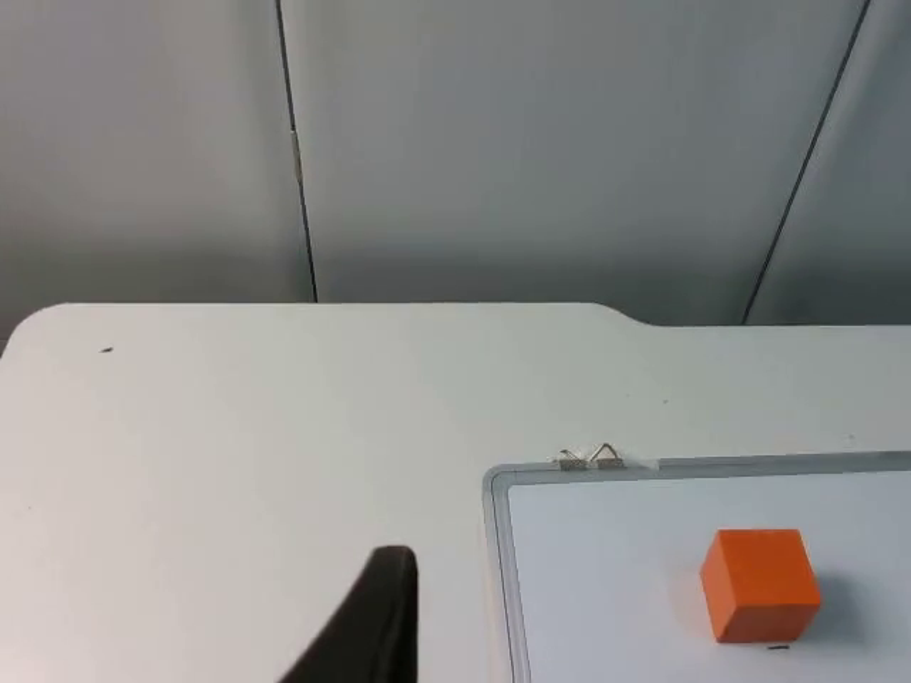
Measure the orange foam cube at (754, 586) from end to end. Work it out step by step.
Physical span ≈ 6.9 cm
Endpoints: (703, 586), (817, 586)
Span in pixels = 817 − 703 = 114 px
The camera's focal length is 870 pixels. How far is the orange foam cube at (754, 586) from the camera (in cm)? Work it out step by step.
Depth = focal length × physical span ÷ span in pixels = 870 × 6.9 ÷ 114 = 52.7 cm
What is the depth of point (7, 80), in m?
0.652
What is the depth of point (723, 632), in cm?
52.1
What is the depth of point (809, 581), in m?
0.501
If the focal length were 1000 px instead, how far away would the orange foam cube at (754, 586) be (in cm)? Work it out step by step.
Depth = focal length × physical span ÷ span in pixels = 1000 × 6.9 ÷ 114 = 60.5 cm
